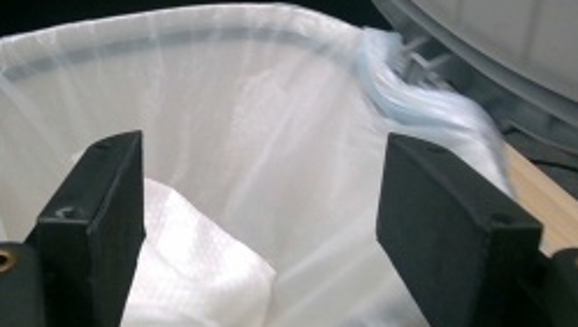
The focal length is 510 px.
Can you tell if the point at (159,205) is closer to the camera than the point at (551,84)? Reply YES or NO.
NO

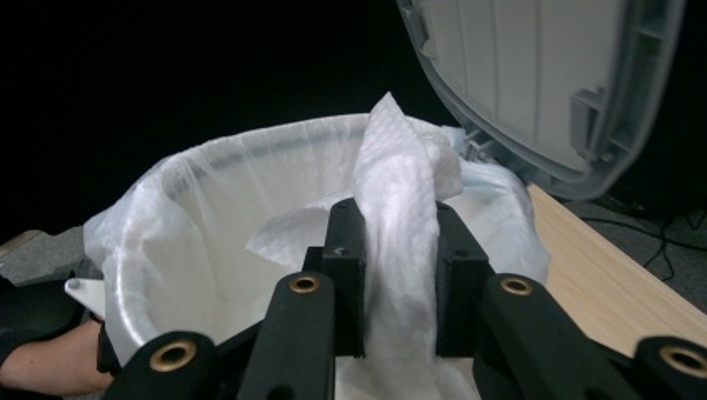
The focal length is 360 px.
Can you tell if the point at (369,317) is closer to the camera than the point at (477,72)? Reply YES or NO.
YES

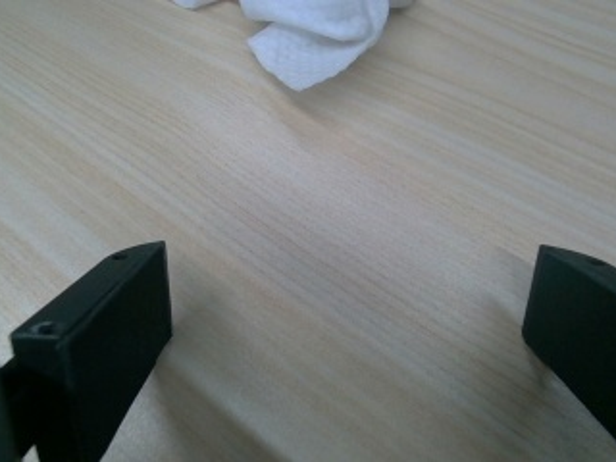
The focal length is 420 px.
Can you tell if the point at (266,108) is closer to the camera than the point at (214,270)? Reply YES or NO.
NO

